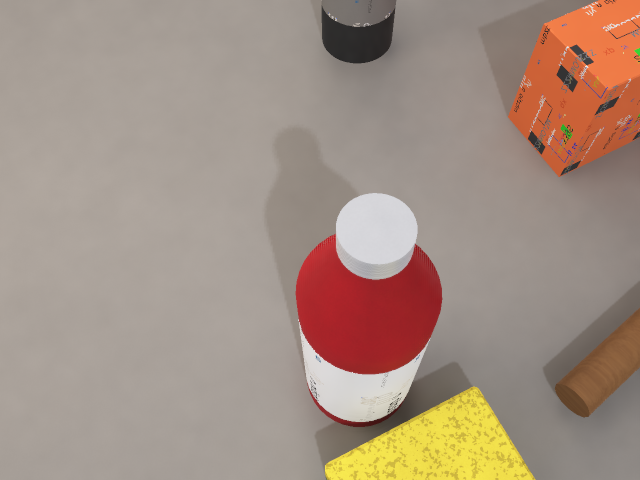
Prompt: What is the direct line distance between the surface at (273,15) and the bottle at (366,311) in cm? Leave out the unit.
Response: 38.2

Prompt: What is the direct line distance between the surface at (363,353) and the surface at (338,1) in cm? Leave out the unit.
Response: 31.0

Prompt: What is the direct line distance between the surface at (577,153) and the surface at (343,89) in cm? Leave out the unit.
Response: 18.7

Prompt: What is the direct line distance between the surface at (318,279) and the surface at (416,434) in cm? Leave out the unit.
Response: 14.0

Prompt: The bottle at (366,311) — depth in cm? Leave out the unit.
Response: 25.1

Prompt: Depth of the surface at (273,15) from the viewer in cm? Leave out the unit.
Response: 55.2

